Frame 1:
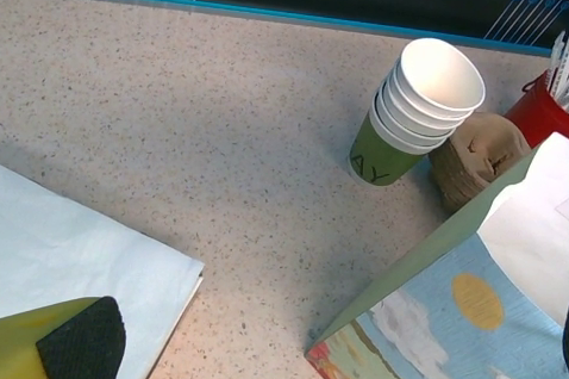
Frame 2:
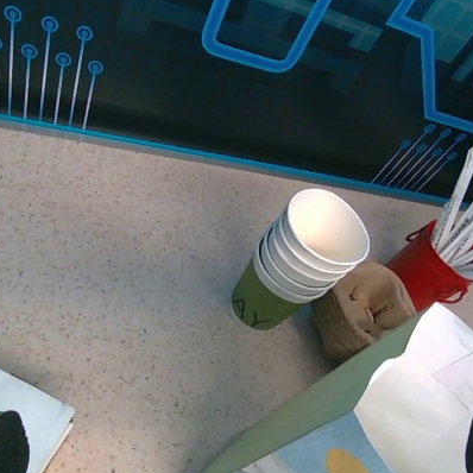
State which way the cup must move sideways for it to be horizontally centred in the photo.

left

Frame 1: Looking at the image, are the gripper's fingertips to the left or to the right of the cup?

left

